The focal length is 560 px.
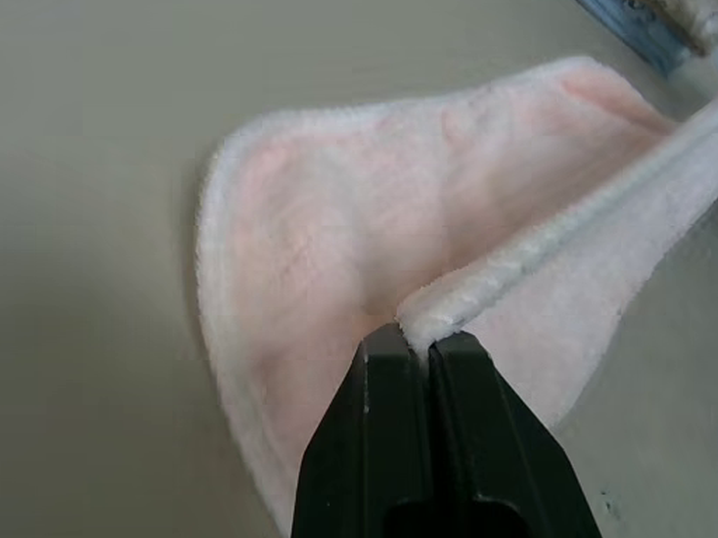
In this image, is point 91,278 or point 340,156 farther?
point 340,156

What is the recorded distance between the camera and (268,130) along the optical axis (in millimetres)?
186

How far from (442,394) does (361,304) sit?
0.08 metres

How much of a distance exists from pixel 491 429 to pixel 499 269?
0.04 meters

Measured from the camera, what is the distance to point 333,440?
6.5 cm

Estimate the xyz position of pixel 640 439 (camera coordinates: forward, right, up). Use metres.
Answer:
(0.209, 0.108, -0.065)

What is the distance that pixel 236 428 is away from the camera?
0.413 feet

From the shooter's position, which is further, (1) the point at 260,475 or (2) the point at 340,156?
(2) the point at 340,156

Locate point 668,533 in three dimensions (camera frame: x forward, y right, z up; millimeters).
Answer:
(187, 107, -92)

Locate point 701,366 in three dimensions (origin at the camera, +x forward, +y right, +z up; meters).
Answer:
(0.263, 0.164, -0.047)

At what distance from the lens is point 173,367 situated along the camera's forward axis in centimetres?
13.0

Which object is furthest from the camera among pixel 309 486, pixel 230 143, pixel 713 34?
pixel 713 34

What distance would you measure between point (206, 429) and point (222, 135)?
101 mm

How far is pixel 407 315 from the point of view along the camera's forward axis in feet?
0.29

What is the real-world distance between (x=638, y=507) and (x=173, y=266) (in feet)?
0.56

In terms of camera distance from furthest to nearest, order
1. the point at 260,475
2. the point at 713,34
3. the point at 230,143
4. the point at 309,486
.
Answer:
the point at 713,34 > the point at 230,143 > the point at 260,475 > the point at 309,486

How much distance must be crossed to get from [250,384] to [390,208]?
79 mm

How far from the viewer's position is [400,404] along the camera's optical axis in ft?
0.23

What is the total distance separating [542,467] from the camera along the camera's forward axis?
0.06 meters

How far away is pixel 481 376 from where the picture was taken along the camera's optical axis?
74 mm

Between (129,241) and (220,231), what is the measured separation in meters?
0.02

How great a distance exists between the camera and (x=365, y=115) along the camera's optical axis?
0.21 metres
